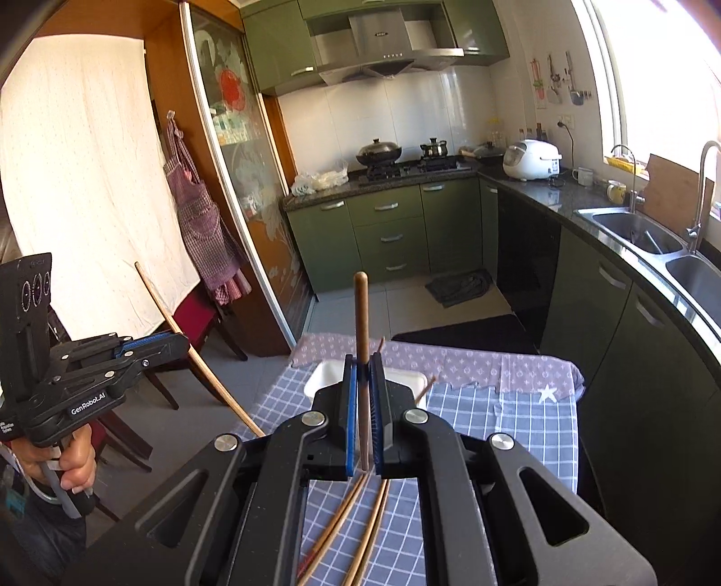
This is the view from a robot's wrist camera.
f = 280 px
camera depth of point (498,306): 1.64 m.
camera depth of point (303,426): 0.08 m.
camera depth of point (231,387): 1.56 m.
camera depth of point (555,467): 0.27 m.
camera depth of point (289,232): 1.82 m.
